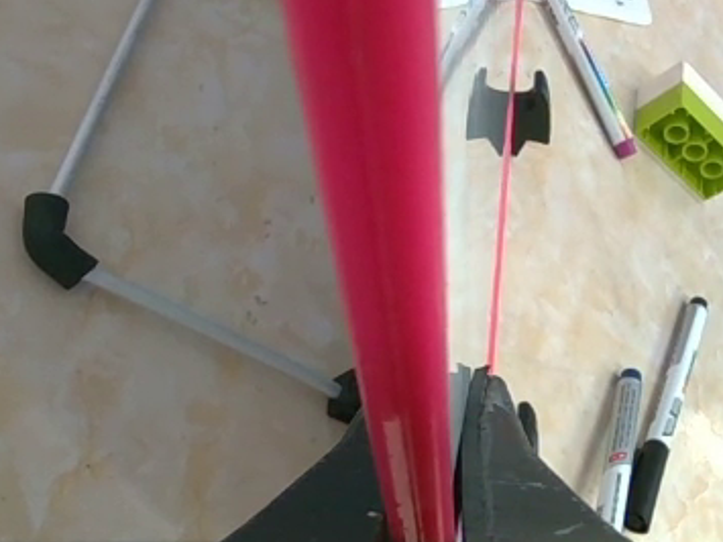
please estimate depth for the spot at pixel (664, 49)
(a) 179.5 cm
(b) 52.8 cm
(c) 119.4 cm
(d) 79.4 cm
b

What's the camera depth reading for the spot at pixel (259, 62)?
(a) 20.3 cm
(b) 30.9 cm
(c) 13.3 cm
(d) 8.7 cm
b

what is distance between the spot at pixel (90, 94) and the spot at pixel (259, 62)
(a) 13.5 cm
(b) 55.4 cm
(c) 27.4 cm
(d) 6.7 cm
d

Straight-line distance, the spot at pixel (200, 119) to the spot at pixel (666, 272)?
(a) 25.5 cm
(b) 55.4 cm
a

From this vantage point, how far off is the spot at pixel (671, 382)?
(a) 113.2 cm
(b) 65.5 cm
(c) 37.9 cm
c

Is the spot at pixel (237, 153) nearer the camera than the spot at pixel (666, 272), or is it the reverse?
(a) the spot at pixel (666, 272)
(b) the spot at pixel (237, 153)
b

